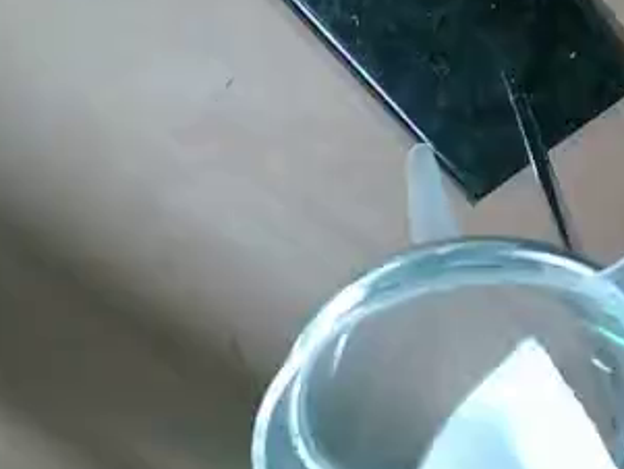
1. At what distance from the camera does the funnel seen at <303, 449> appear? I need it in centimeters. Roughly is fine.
Around 17 centimeters
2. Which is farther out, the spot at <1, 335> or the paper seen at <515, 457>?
The spot at <1, 335>
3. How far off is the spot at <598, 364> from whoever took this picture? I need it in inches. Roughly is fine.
Around 6 inches
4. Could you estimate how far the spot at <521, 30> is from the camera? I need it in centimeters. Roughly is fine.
Around 43 centimeters
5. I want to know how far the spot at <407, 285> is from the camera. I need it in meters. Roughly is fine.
Around 0.15 meters
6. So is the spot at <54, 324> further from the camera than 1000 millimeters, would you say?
No
